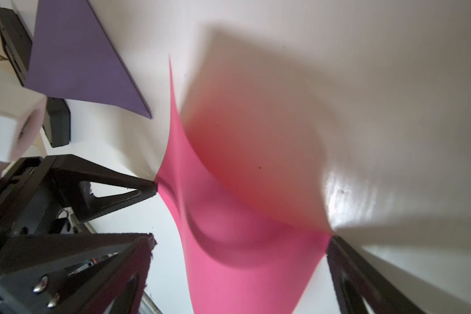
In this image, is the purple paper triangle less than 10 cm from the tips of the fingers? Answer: no
